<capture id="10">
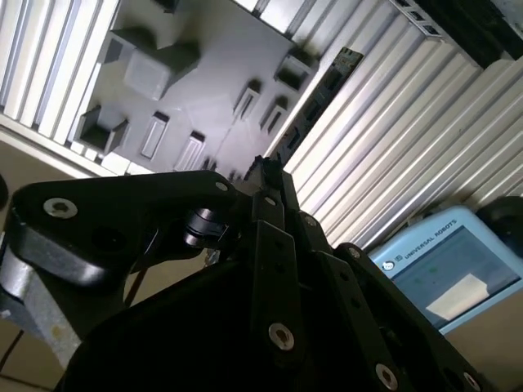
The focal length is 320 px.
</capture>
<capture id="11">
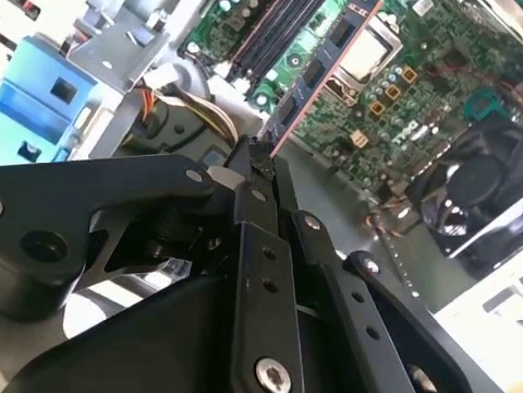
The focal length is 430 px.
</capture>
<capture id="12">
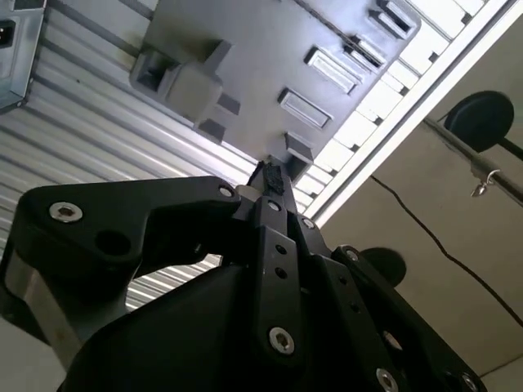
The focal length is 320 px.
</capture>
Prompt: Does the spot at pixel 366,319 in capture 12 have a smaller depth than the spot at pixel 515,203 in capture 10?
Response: yes

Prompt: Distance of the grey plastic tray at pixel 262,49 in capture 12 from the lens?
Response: 31.2 centimetres

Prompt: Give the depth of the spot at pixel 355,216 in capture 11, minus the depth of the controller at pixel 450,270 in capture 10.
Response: -8.7 centimetres

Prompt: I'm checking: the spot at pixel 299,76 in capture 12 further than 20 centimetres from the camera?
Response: yes

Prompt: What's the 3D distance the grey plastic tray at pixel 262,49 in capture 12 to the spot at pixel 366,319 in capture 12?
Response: 29.0 centimetres

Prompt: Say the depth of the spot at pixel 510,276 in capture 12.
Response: 164.1 centimetres

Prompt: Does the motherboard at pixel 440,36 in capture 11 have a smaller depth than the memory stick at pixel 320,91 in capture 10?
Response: no

